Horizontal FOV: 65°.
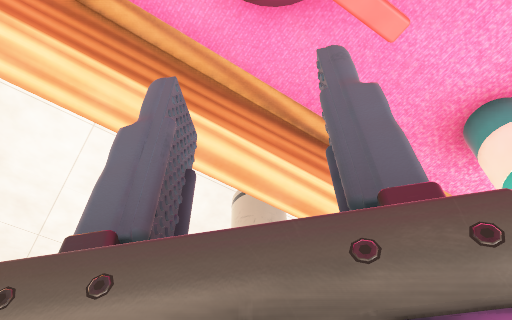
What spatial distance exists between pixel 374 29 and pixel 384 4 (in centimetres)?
1.6

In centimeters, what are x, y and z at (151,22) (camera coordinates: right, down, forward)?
(-8.3, -10.9, 31.7)

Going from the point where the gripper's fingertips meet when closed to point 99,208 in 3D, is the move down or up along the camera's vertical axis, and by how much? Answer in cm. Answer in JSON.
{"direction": "down", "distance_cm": 3.6}

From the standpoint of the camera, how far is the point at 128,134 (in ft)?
0.39

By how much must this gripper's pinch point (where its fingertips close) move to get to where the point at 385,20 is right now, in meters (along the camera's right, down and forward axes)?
(0.081, -0.061, 0.094)

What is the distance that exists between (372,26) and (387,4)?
15 millimetres

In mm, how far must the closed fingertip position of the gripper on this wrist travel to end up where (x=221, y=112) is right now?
173

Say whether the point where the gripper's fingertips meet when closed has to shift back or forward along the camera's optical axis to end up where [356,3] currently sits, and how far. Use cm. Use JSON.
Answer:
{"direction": "forward", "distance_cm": 8.7}

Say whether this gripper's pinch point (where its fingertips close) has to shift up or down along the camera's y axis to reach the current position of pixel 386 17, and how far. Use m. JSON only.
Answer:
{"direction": "up", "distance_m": 0.062}

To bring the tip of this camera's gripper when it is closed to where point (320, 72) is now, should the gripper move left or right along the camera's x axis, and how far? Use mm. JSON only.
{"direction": "right", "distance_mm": 23}

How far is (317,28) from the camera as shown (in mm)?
315

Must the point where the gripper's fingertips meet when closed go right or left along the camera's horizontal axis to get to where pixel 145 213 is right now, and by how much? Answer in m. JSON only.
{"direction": "left", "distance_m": 0.024}

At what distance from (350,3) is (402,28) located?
0.124 ft

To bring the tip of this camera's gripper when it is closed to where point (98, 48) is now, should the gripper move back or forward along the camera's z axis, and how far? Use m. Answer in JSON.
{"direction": "forward", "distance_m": 0.131}

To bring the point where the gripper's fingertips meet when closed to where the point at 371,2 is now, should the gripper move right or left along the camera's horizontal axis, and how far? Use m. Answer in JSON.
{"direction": "right", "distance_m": 0.070}

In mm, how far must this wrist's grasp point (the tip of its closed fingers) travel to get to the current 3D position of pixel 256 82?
205

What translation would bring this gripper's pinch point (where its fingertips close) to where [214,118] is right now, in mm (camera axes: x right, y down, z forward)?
(-31, -8, 158)

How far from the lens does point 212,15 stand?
30.8cm

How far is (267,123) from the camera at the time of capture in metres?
0.35

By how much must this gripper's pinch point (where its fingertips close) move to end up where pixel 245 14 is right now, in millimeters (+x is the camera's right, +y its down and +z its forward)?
(-7, -87, 156)
